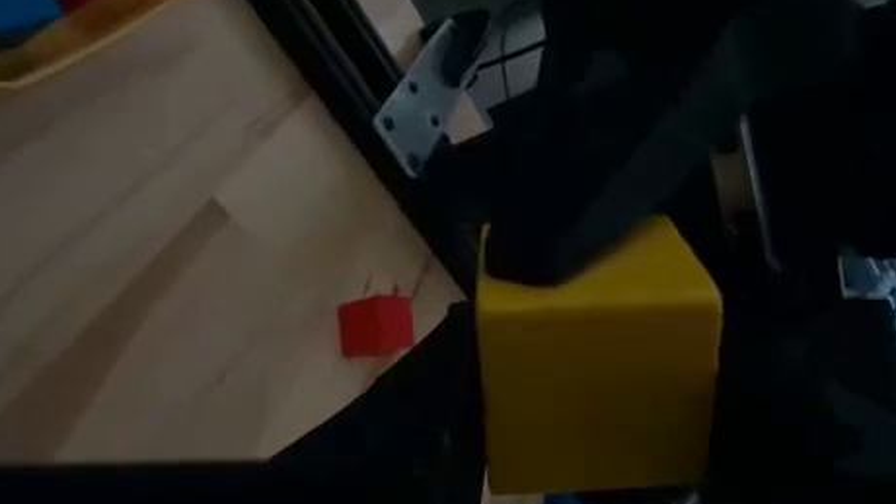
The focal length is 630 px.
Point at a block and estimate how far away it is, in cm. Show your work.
Pixel: (602, 343)
Endpoints: (480, 362), (717, 349)
Apparent span = sqrt((717 - 480)^2 + (362 - 349)^2) = 237 px
True span ≈ 3.0 cm
Depth = focal length * true span / apparent span = 630 * 3.0 / 237 = 8.0 cm
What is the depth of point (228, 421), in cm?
28.0
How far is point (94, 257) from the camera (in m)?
0.249
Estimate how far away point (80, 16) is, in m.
0.257
